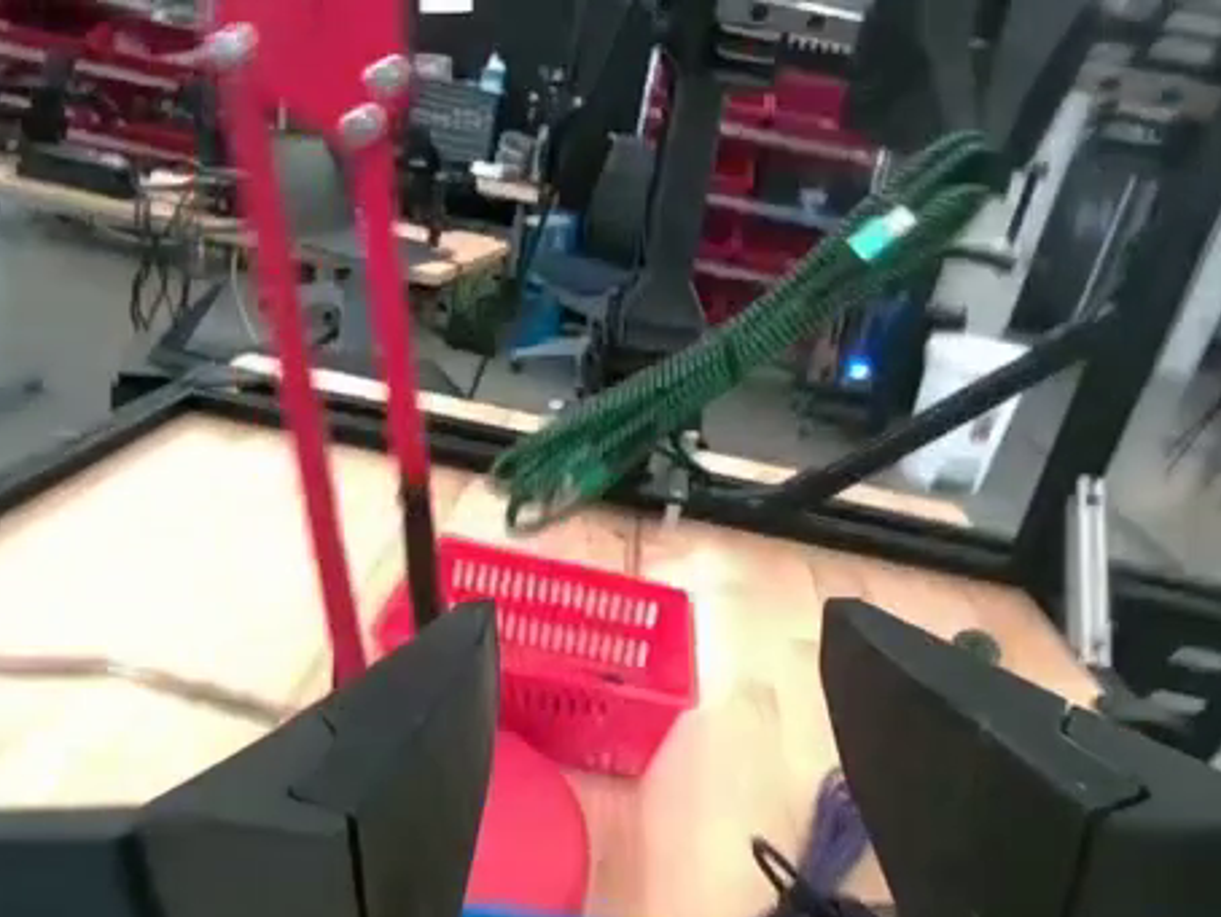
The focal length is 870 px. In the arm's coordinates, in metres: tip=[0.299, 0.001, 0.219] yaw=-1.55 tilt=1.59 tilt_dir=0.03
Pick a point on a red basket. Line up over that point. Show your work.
Red basket: pixel (595, 627)
Spot straight below the gripper: below the image
Offset right in the image: about 0.026 m
Offset up in the image: about 0.338 m
Image right, in the arm's axes = (cos(yaw), sin(yaw)) = (cos(-1.55), sin(-1.55)) = (0.021, -1.000)
Image up, in the arm's axes = (-sin(yaw), cos(yaw)) = (1.000, 0.021)
Move = offset right * image right + offset up * image up = 0.026 * (0.021, -1.000) + 0.338 * (1.000, 0.021) = (0.339, -0.019) m
Target = tip + move = (0.299, 0.001) + (0.339, -0.019) = (0.638, -0.018) m
Length of the move = sqrt(0.339^2 + (-0.019)^2) = 0.340 m
Lined up already (within 0.02 m)? 0.340 >= 0.02, so no
